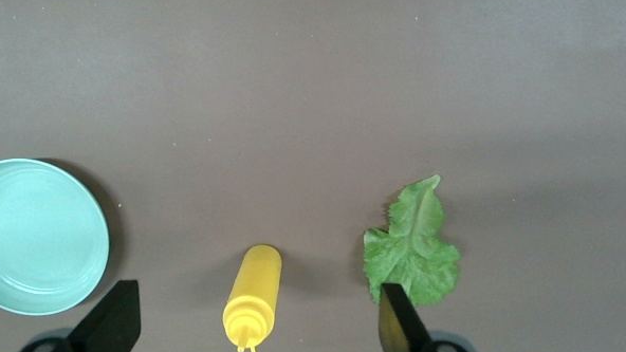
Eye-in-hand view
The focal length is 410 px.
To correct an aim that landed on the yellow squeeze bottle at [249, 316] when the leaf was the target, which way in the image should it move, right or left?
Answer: Right
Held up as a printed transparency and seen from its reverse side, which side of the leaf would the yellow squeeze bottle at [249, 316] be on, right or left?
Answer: Right
